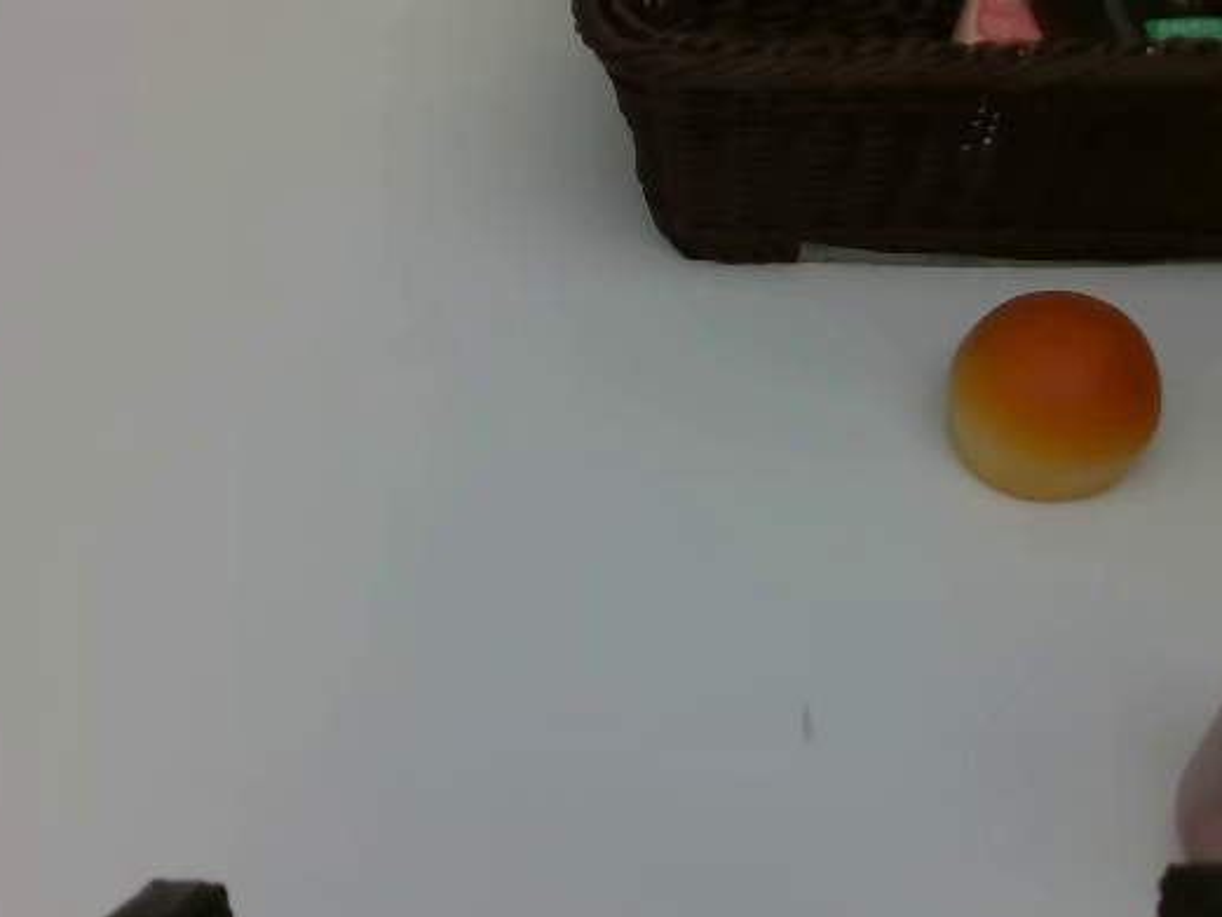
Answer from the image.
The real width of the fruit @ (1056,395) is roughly 2.6 in.
